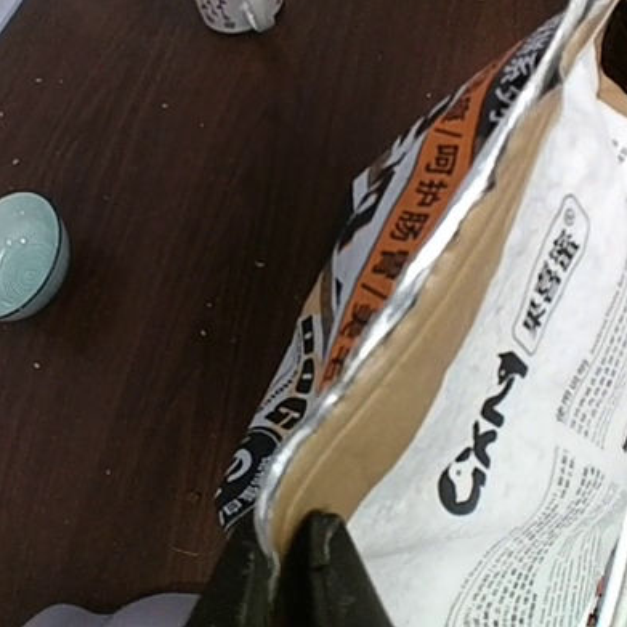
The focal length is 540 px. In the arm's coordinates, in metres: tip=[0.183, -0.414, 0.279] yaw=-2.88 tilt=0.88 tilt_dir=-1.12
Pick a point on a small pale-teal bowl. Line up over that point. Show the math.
Small pale-teal bowl: at (13, 252)
Spot straight below the gripper: (287, 540)
Gap right in the image ≈ -0.293 m
Gap up in the image ≈ 0.194 m
Image right, in the arm's axes = (cos(yaw), sin(yaw)) = (cos(-2.88), sin(-2.88)) = (-0.966, -0.259)
Image up, in the arm's axes = (-sin(yaw), cos(yaw)) = (0.259, -0.966)
Move = gap right · image right + gap up · image up = -0.293 · (-0.966, -0.259) + 0.194 · (0.259, -0.966) = (0.333, -0.112) m
Target = tip + move = (0.183, -0.414) + (0.333, -0.112) = (0.516, -0.526) m
Distance to move = √(0.333² + (-0.112)²) = 0.351 m
Already lined up (within 0.02 m)? 0.351 ≥ 0.02, so no
